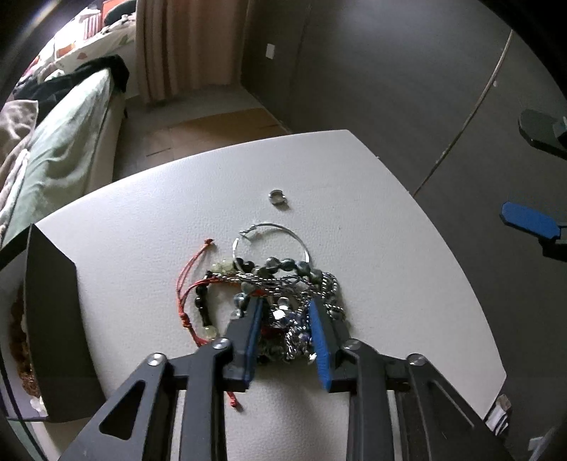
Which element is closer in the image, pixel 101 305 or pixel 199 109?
pixel 101 305

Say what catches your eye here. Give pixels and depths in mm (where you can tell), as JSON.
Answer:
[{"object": "large silver hoop", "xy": [273, 241]}, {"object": "white table", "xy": [390, 248], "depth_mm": 164}, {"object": "small silver ring", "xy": [277, 197]}, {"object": "dark open box", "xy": [53, 319]}, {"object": "red cord", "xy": [184, 320]}]

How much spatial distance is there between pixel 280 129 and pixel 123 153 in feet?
2.618

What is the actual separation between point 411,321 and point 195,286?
152mm

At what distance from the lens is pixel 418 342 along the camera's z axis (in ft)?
0.420

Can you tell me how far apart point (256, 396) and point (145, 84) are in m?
1.520

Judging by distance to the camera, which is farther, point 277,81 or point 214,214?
point 277,81

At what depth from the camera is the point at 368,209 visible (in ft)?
0.595

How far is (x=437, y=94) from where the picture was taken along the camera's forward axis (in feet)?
1.084

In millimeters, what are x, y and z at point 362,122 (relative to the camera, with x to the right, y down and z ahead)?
(248, -398, 586)

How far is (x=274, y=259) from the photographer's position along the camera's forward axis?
133mm

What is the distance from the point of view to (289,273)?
0.139m

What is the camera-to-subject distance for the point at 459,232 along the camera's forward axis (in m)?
0.429

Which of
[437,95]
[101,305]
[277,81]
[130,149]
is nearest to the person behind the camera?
[101,305]

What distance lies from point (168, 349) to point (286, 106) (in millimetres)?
1101

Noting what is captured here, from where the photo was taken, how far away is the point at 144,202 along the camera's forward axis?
15.1 cm

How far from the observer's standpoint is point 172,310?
0.117 m

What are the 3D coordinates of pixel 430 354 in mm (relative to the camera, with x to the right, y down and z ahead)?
(110, 82, 124)
